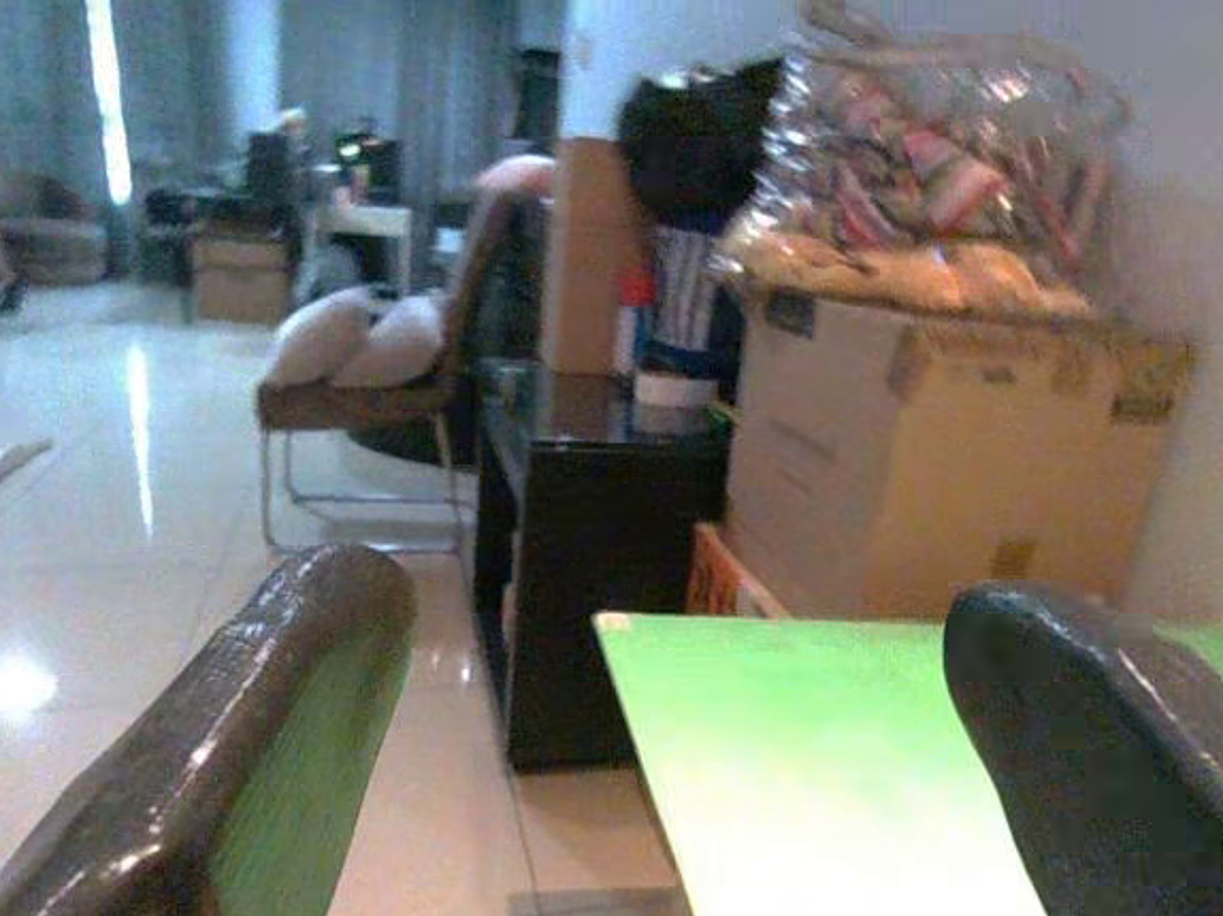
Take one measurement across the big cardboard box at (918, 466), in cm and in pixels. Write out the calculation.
True size ≈ 43.8 cm
Endpoints: (734, 449), (1152, 488)
Size in pixels = sqrt((1152 - 734)^2 + (488 - 449)^2) = 420 px
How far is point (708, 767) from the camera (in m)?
0.504
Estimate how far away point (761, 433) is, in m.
0.997
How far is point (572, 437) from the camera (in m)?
1.097
